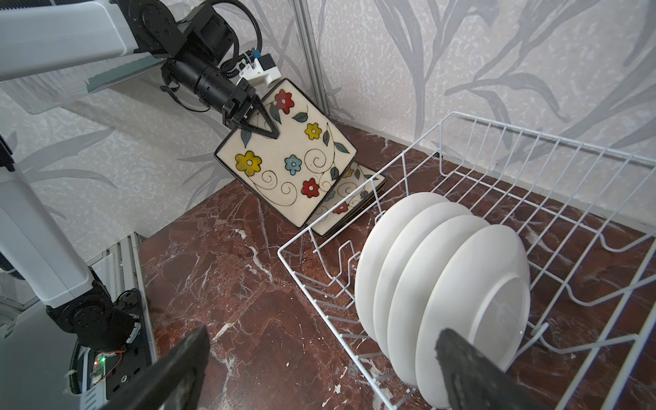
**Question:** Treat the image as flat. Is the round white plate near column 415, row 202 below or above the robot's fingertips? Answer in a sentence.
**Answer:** In the image, the round white plate near column 415, row 202 is above the robot's fingertips.

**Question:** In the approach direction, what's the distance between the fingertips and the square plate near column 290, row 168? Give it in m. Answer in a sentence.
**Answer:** Along the gripper's pointing direction, the square plate near column 290, row 168 lies ahead of the fingertips by 0.391 metres.

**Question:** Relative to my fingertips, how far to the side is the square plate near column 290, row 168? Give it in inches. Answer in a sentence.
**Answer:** The off-center distance of the square plate near column 290, row 168 from the gripper centerline is 2.1 inches to the left.

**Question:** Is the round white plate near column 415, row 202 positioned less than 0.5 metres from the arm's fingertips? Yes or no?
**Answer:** Yes

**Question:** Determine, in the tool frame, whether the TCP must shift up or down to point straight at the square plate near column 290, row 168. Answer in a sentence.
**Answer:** In the end effector's frame, the vertical direction toward the square plate near column 290, row 168 is down.

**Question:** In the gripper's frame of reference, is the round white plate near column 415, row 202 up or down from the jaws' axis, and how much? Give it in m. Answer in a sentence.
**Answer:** For the arm to point straight at the round white plate near column 415, row 202, its up/down shift in the gripper's frame is 0.030 metres down.

